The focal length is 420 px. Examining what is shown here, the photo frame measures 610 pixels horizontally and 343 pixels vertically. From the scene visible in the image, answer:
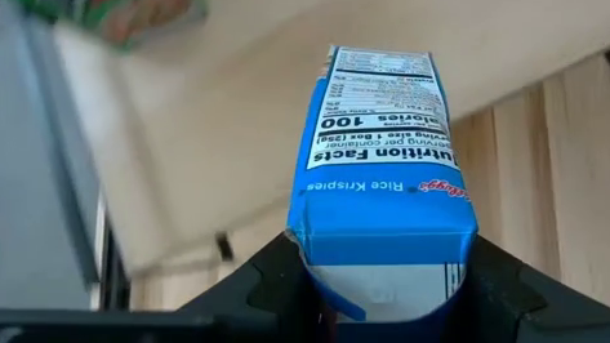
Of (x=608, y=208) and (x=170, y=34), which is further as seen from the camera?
(x=608, y=208)

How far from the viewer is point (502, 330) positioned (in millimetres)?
63

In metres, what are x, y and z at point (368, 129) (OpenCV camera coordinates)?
(0.014, -0.010, 0.094)

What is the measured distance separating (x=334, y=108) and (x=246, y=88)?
18.1cm

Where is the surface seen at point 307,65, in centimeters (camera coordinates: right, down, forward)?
(0.2, -6.7, 26.3)

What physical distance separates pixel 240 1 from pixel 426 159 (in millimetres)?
236

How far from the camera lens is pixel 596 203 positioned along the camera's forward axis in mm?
336

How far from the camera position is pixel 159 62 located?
11.49 inches

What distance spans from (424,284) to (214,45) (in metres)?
0.247

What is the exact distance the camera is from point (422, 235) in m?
0.072

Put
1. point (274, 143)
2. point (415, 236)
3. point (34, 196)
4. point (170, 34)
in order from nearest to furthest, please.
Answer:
point (415, 236) < point (274, 143) < point (170, 34) < point (34, 196)

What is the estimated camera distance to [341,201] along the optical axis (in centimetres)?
7.8

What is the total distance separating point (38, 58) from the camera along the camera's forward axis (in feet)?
0.951

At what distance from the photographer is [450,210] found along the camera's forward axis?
0.245 ft

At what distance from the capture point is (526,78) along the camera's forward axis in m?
0.227

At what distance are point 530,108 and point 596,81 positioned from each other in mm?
61

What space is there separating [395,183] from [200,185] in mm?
210

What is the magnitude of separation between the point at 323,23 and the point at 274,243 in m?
0.211

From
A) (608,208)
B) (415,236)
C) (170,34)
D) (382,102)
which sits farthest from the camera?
(608,208)

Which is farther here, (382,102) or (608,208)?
(608,208)

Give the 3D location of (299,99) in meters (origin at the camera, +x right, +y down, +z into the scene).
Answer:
(-0.003, -0.045, 0.262)

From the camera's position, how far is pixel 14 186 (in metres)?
1.544

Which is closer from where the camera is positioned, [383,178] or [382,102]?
[383,178]
